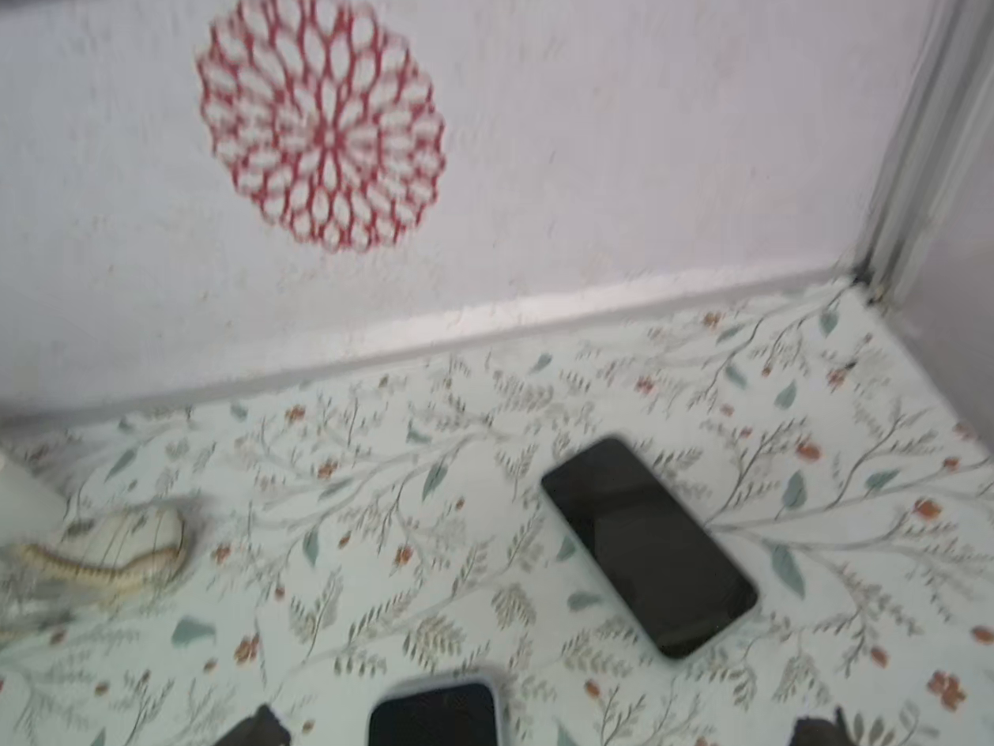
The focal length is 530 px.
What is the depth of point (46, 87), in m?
0.35
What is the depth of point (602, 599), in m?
0.33
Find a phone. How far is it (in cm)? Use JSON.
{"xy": [672, 574], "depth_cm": 32.2}
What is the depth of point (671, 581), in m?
0.32
